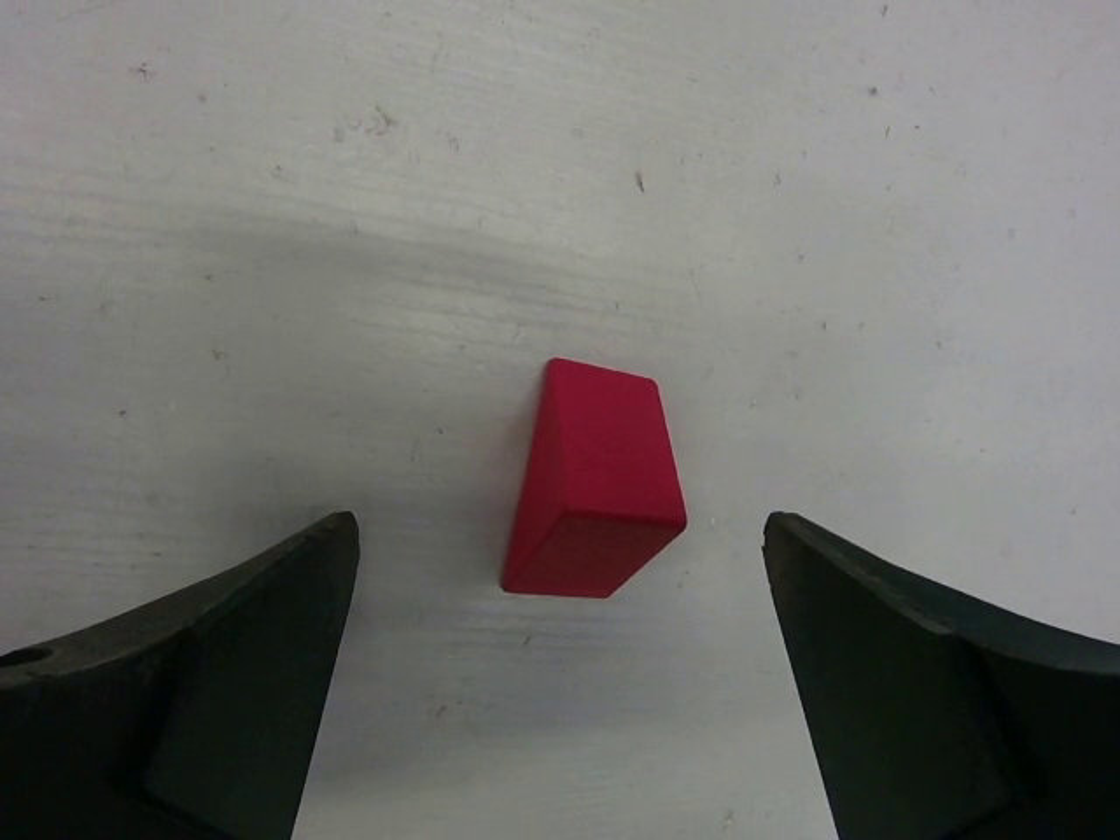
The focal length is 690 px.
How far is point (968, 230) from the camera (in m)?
0.194
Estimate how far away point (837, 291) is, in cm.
18.2
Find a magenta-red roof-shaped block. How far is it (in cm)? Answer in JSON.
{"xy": [597, 476], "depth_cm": 14.4}
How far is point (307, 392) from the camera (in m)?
0.137
